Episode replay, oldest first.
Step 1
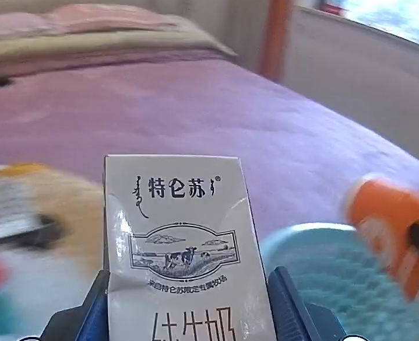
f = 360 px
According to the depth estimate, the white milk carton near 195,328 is 10 centimetres from the camera.
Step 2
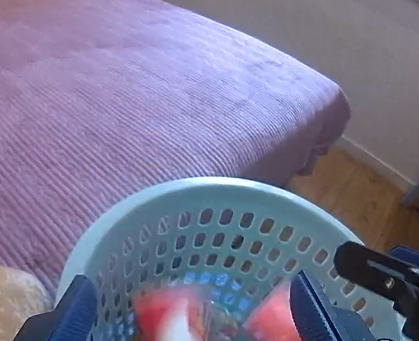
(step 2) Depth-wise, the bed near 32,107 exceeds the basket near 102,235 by 37 centimetres.
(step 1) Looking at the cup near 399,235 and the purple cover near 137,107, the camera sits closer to the cup.
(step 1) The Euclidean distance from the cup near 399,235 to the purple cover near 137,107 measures 104 centimetres.
